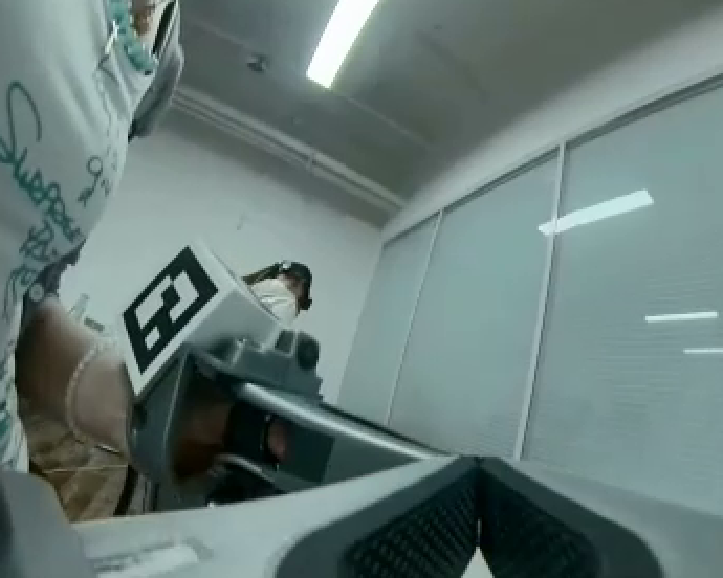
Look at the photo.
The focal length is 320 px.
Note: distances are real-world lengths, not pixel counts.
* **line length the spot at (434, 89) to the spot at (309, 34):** 117.5cm.
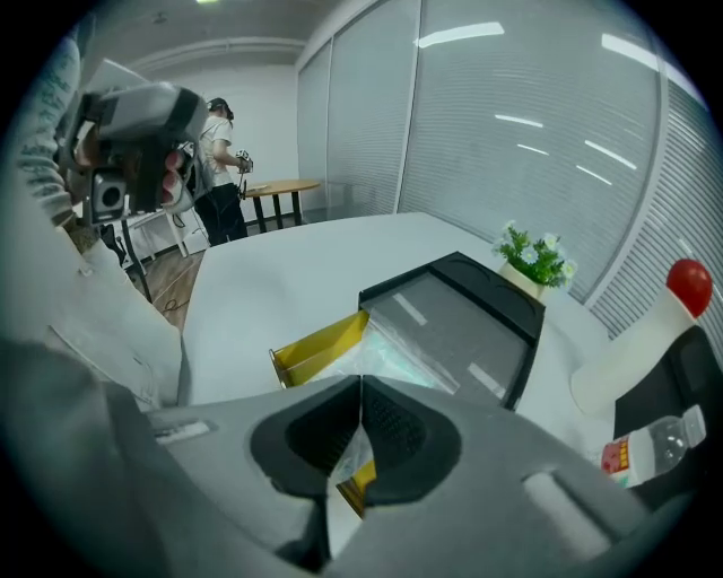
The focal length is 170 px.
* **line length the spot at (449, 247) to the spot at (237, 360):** 61.4cm.
